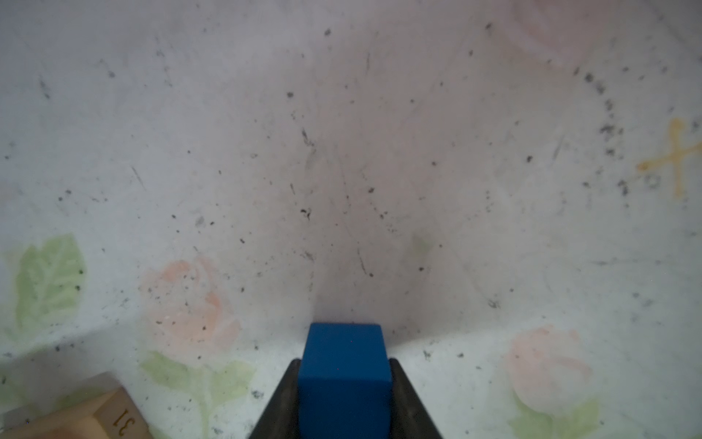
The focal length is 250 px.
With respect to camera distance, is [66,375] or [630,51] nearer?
[630,51]

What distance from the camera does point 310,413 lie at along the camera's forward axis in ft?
0.257

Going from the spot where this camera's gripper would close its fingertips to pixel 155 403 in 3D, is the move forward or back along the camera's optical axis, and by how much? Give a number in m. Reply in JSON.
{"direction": "forward", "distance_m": 0.025}

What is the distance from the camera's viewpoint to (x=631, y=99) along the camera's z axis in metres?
0.085

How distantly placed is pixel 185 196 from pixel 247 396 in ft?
0.294

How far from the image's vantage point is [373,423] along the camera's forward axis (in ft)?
0.258

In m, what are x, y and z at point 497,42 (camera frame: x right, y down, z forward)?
(0.052, -0.060, 0.083)

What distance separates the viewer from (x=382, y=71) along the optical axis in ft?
0.284

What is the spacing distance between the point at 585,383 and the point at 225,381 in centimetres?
16.2

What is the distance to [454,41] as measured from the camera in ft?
0.275

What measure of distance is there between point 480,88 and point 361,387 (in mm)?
103

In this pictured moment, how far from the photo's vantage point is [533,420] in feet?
0.370

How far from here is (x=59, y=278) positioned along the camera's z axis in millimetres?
108

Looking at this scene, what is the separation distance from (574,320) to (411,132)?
3.92 inches

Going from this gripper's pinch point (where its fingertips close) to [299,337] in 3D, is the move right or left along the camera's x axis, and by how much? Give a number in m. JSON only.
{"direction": "left", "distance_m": 0.019}

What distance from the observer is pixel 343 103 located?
89mm

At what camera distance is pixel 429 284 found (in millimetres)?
102

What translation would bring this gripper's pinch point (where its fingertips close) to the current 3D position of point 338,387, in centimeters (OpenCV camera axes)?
(-0.1, -0.5, -1.7)

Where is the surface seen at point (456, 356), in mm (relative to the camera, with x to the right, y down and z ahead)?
(49, 51, 108)

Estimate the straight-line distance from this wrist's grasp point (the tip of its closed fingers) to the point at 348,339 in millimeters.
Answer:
12

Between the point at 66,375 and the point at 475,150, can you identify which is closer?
the point at 475,150

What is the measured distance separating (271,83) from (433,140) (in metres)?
0.062

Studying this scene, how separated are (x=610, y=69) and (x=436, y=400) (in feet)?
0.445

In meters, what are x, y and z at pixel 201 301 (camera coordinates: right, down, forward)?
(-0.062, 0.028, 0.107)

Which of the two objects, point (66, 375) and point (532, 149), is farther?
point (66, 375)
